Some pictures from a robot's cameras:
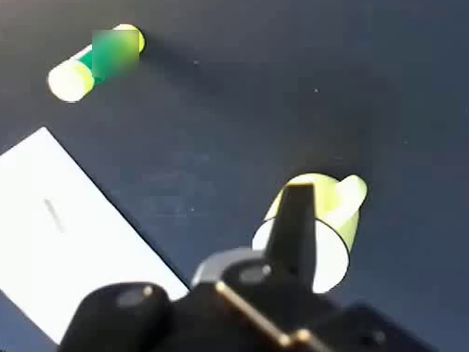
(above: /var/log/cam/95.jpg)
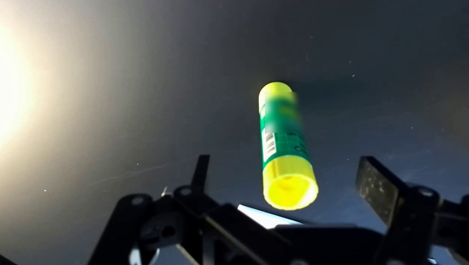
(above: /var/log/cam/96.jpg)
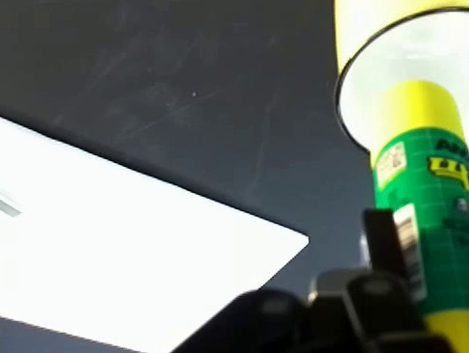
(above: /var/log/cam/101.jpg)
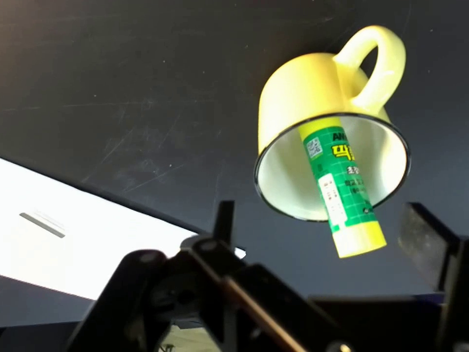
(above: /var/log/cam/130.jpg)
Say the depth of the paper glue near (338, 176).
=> about 8.0 inches
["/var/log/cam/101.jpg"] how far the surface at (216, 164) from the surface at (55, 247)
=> about 6.0 inches
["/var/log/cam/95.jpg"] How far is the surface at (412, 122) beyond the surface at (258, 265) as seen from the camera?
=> about 20.4 inches
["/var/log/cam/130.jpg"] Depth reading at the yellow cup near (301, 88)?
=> about 8.9 inches
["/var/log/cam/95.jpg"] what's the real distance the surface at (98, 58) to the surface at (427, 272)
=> about 15.6 inches
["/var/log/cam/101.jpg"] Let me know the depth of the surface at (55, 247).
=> about 21.6 inches
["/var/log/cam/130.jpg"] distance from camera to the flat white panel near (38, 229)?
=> about 16.4 inches
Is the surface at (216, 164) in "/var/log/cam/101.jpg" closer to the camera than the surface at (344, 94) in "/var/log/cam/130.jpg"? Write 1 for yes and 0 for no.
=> 0
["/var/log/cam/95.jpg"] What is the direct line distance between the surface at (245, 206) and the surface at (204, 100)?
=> about 5.0 inches
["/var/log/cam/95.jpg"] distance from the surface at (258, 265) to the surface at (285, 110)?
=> about 22.2 inches
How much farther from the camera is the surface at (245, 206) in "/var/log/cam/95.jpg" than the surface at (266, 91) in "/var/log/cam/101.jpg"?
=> 12.7 inches
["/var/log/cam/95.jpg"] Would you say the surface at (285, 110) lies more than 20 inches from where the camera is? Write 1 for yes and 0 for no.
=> 1
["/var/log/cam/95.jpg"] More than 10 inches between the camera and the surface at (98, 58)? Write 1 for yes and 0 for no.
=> 1
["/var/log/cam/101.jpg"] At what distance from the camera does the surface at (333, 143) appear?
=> about 18.2 inches
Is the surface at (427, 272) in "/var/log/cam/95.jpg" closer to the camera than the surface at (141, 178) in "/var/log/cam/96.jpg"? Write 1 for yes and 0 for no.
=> 0
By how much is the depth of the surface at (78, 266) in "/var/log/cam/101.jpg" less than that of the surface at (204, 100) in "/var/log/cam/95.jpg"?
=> 5.3 inches
